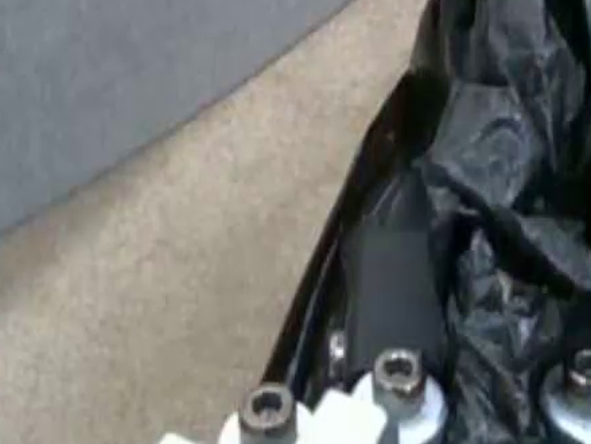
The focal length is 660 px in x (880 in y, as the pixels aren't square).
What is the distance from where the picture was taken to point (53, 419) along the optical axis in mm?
500

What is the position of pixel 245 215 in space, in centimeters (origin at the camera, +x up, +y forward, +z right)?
(0.4, 59.3, -4.0)

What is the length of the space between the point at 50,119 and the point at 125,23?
0.260 feet

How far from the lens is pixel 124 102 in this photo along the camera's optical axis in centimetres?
57.4

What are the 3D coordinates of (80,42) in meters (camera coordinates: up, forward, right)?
(0.101, 0.514, -0.156)

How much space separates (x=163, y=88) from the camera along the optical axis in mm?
594

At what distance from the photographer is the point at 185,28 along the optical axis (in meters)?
0.577

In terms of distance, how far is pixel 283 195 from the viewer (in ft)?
1.982

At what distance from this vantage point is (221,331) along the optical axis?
0.537m

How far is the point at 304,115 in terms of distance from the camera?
0.651 meters

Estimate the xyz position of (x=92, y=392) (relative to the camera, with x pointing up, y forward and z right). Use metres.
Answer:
(-0.094, 0.510, -0.146)

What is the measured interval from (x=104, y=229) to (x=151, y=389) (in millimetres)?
122

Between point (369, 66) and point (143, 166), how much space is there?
0.795 feet

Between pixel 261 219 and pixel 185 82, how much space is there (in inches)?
4.60

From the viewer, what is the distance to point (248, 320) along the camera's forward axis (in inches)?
21.41

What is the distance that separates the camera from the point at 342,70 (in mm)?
683
